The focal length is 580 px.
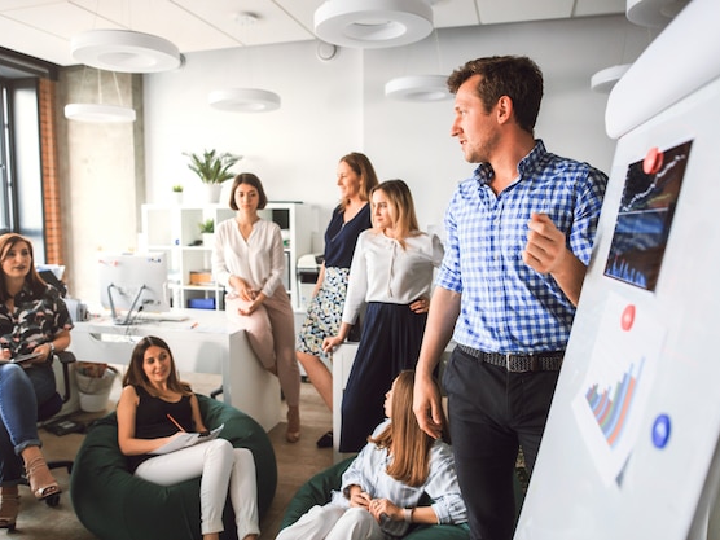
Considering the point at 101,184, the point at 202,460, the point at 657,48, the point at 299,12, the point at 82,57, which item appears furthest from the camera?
the point at 101,184

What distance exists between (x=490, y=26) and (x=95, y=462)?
13.5 ft

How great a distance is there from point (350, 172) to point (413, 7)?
100 cm

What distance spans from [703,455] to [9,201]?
21.2 feet

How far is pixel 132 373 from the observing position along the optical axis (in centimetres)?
265

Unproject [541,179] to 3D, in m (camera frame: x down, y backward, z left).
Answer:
(-0.20, -1.28, -0.40)

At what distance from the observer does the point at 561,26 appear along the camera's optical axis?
4499mm

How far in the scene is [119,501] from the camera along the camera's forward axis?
232 centimetres

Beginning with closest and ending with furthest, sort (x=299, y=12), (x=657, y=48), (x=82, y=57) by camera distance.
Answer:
(x=657, y=48) → (x=82, y=57) → (x=299, y=12)

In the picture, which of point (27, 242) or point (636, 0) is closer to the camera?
point (636, 0)

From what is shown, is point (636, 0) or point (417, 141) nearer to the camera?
point (636, 0)

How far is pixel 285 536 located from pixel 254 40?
4.16 metres

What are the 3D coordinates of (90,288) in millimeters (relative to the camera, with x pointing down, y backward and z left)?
(186, -5909, 2766)

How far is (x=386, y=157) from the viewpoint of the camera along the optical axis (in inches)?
195

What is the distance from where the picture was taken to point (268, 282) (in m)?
3.50

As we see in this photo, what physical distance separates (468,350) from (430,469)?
937 millimetres

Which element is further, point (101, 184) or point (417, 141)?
point (101, 184)

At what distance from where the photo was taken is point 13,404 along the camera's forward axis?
8.56 ft

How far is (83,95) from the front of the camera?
569 cm

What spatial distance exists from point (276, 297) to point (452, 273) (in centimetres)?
222

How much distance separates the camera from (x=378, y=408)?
2840 mm

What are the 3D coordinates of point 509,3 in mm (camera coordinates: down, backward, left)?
(-1871, -4060, -1049)

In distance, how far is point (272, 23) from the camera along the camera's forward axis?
4.49 metres
